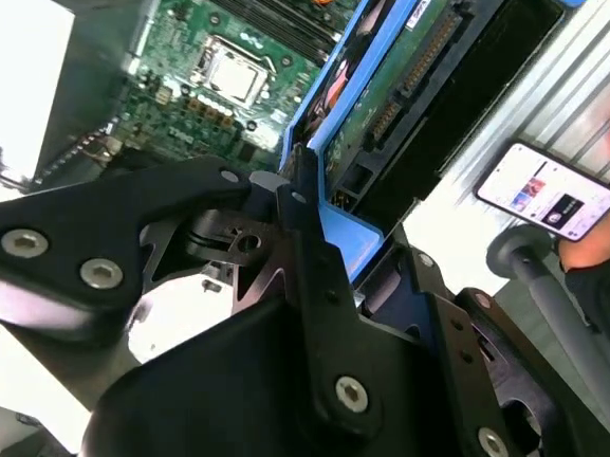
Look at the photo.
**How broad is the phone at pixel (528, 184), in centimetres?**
8 centimetres

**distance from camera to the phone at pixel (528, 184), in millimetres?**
474 millimetres

